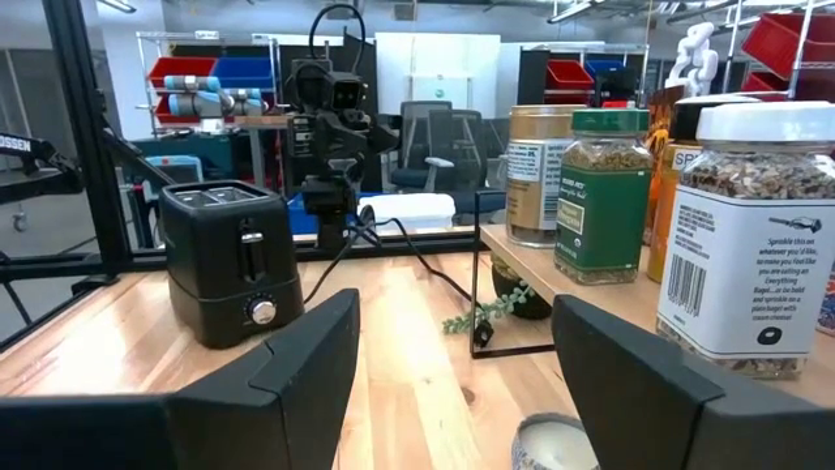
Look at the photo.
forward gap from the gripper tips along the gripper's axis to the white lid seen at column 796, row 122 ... 5.0 centimetres.
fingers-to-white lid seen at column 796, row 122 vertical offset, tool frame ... 4.3 centimetres up.
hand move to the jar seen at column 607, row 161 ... 9.9 centimetres right, 1.1 centimetres up, 15.0 centimetres forward.
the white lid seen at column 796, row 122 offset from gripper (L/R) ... 11.7 centimetres right.
